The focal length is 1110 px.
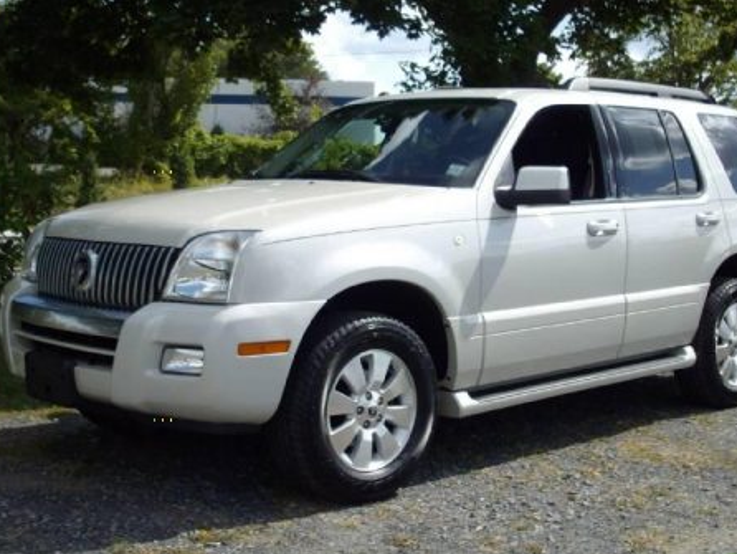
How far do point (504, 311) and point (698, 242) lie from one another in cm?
181

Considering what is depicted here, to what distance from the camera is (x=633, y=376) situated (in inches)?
251

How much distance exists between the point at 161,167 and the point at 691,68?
1558 centimetres

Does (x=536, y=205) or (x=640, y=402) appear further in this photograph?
(x=640, y=402)

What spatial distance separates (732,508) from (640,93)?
300 cm

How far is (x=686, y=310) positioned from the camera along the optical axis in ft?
21.9

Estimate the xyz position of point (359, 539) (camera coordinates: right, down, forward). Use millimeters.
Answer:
(-38, 1072, 4558)

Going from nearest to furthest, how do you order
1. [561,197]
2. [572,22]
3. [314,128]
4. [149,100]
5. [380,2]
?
[561,197] → [314,128] → [380,2] → [572,22] → [149,100]

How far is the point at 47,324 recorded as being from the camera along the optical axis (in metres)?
5.15

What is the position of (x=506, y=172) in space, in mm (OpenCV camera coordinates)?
(711, -537, 5695)

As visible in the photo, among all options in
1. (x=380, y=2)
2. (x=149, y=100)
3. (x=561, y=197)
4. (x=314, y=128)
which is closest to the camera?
(x=561, y=197)

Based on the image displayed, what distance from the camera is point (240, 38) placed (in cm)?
1131

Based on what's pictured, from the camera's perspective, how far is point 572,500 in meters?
5.17

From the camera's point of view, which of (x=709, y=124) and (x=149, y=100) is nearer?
(x=709, y=124)

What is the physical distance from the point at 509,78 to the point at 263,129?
5363 cm

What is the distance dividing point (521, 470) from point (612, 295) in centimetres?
113

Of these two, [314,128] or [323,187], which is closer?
[323,187]

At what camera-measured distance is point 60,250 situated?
5333 millimetres

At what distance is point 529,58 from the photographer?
393 inches

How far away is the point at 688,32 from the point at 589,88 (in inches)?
1205

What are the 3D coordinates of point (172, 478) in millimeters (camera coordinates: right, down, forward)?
(-943, 969, 5346)

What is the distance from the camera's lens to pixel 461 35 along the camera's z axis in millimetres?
9599

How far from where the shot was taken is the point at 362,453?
16.4ft
